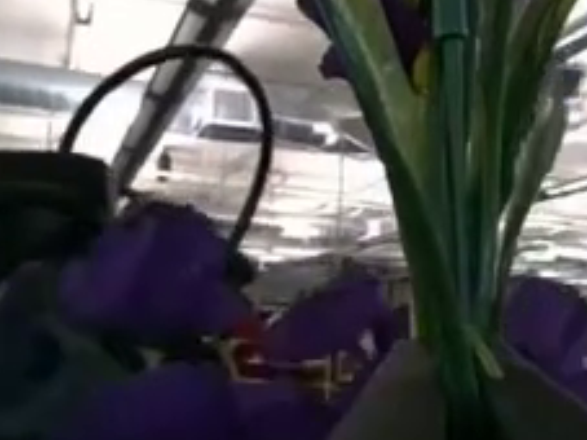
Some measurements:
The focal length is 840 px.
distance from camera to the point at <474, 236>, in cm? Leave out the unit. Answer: 11.0
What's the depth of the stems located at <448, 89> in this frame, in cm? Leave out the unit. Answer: 11.4
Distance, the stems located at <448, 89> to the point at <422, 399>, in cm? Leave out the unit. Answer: 4.7
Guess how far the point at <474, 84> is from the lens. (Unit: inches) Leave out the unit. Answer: 4.5
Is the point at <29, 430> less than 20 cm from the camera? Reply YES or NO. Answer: NO
